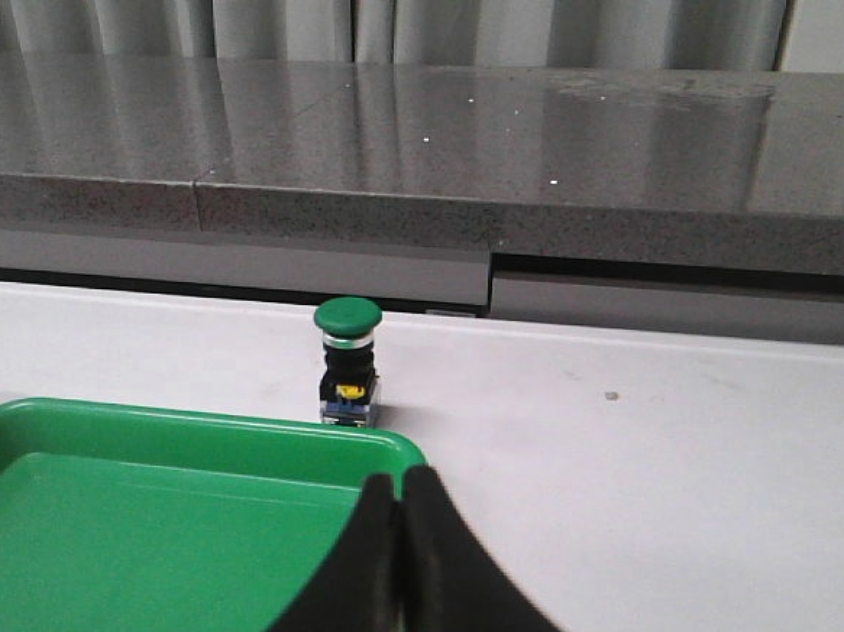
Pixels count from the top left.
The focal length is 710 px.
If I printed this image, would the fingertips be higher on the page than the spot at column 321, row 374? no
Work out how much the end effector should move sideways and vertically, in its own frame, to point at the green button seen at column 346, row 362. left: 0.031m / down: 0.085m
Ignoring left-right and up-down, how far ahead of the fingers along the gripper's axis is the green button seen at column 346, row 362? 0.268m
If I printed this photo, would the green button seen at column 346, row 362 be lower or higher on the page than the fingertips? higher
